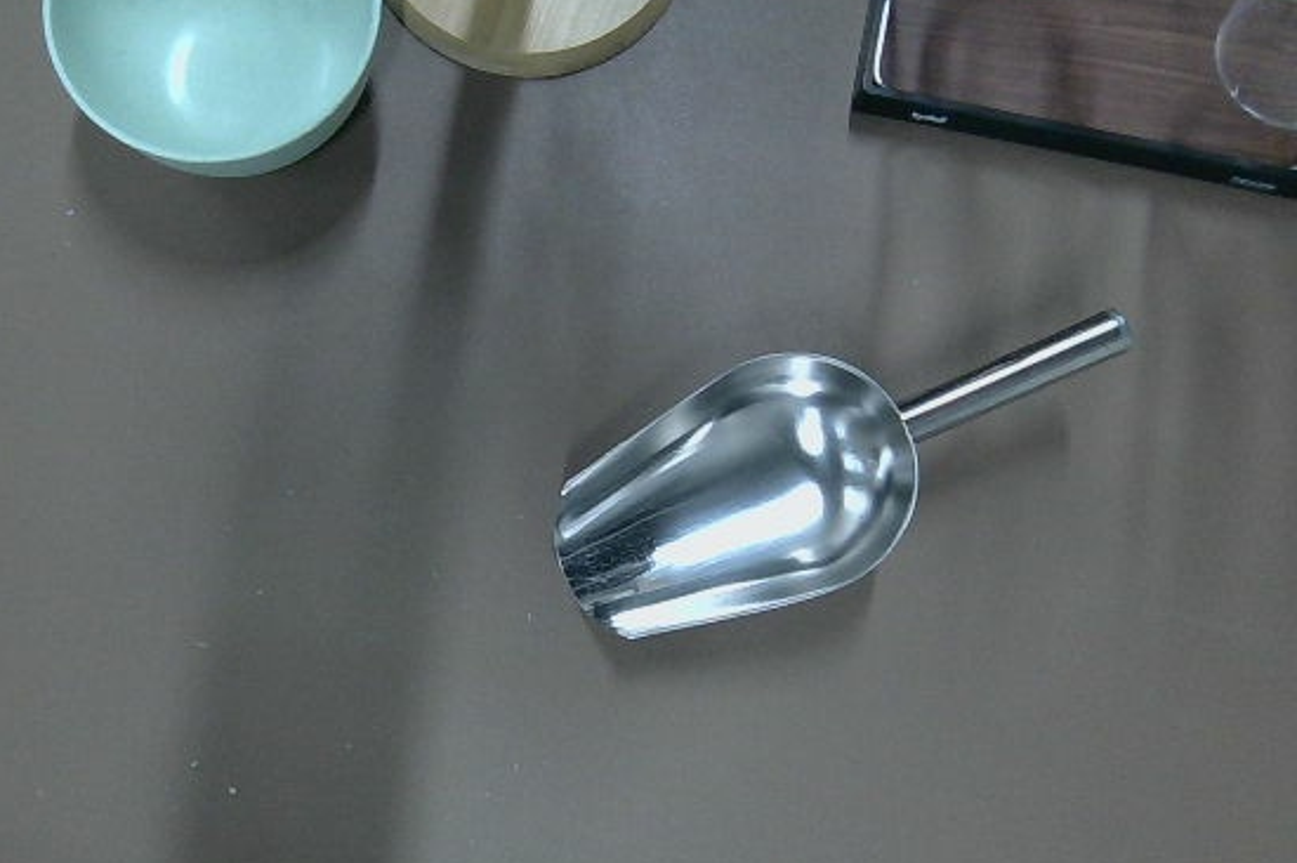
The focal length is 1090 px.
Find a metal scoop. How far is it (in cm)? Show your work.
Position in the image: (769, 489)
Endpoints: (814, 357), (882, 560)
Size in pixels = √((882 − 814)² + (560 − 357)²) = 214 px
Physical size ≈ 8.5 cm
Distance from the camera = focal length × physical size ÷ size in pixels = 1090 × 8.5 ÷ 214 = 43.3 cm
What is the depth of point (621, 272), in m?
0.48
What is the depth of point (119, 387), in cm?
47.2
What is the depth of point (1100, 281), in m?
0.48
